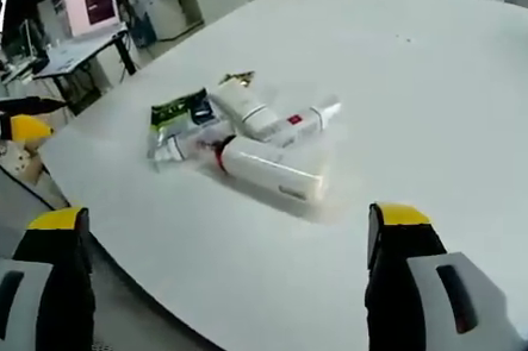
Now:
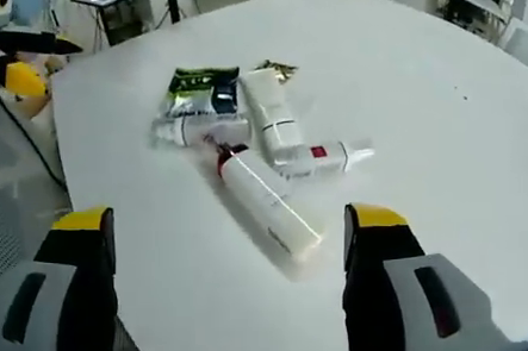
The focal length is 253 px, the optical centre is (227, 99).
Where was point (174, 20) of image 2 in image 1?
[132, 73]
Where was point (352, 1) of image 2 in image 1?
[286, 4]
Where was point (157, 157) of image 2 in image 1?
[163, 177]
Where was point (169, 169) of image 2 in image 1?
[176, 182]
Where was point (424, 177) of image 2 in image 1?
[394, 109]
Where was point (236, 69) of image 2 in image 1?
[203, 89]
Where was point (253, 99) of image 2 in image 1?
[225, 104]
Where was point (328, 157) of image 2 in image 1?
[304, 121]
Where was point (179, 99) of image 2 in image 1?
[163, 128]
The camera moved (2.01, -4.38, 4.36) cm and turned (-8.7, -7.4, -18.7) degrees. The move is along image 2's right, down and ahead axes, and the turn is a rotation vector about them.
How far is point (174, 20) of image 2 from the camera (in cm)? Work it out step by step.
Match in image 1: (132, 73)
Lens distortion: too large to triangulate
Depth by eye ≈ 94.3 cm
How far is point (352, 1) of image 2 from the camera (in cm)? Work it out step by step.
Match in image 1: (286, 4)
Lens distortion: too large to triangulate
Depth by eye ≈ 79.7 cm
